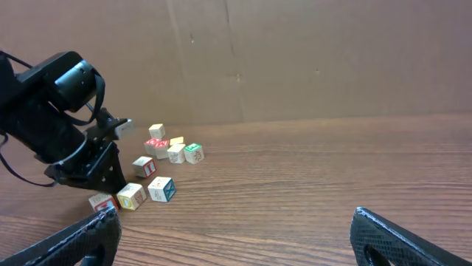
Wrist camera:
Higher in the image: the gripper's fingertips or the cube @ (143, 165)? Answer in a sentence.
The cube @ (143, 165) is higher in the image.
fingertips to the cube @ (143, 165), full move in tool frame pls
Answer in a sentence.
The hand-frame displacement from the fingertips to the cube @ (143, 165) is 17.9 cm left, 18.2 cm down and 32.6 cm forward.
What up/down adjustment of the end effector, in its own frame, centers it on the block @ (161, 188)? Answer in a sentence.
In the end effector's frame, the vertical correction needed to align with the block @ (161, 188) is 17.4 cm down.
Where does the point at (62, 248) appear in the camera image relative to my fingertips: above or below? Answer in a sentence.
In the camera image, the point at (62, 248) is below the fingertips.
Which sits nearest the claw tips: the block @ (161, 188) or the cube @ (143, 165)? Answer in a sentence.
From the fingertips, the nearer of the block @ (161, 188) and the cube @ (143, 165) is the block.
